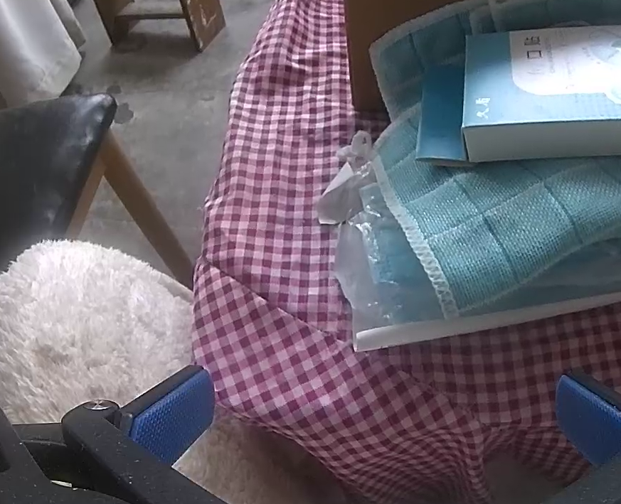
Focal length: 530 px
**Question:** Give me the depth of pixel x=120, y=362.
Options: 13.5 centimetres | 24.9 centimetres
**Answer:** 24.9 centimetres

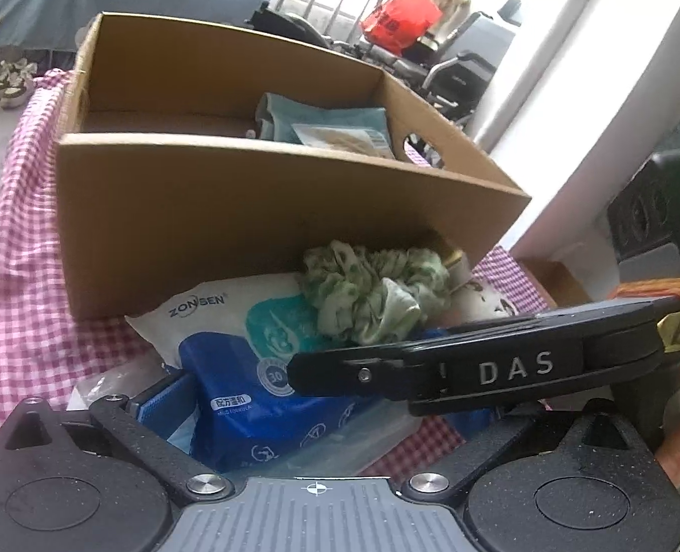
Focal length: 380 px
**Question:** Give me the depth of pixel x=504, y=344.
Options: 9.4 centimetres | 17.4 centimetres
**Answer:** 9.4 centimetres

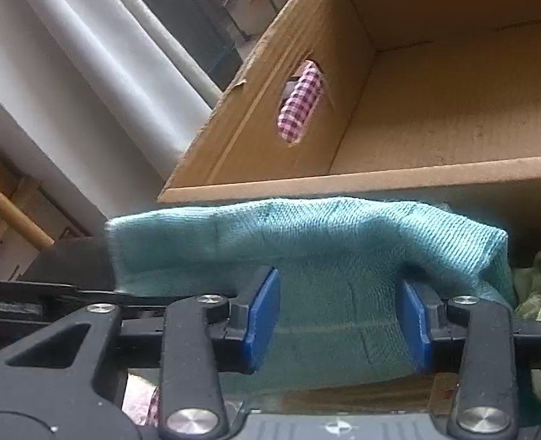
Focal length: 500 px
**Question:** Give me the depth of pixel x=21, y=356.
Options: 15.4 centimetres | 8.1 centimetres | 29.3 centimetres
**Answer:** 8.1 centimetres

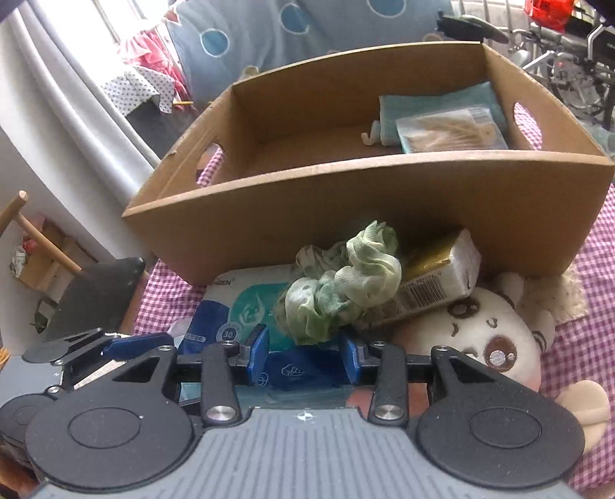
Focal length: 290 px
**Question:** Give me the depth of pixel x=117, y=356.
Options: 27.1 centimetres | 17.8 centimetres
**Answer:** 17.8 centimetres

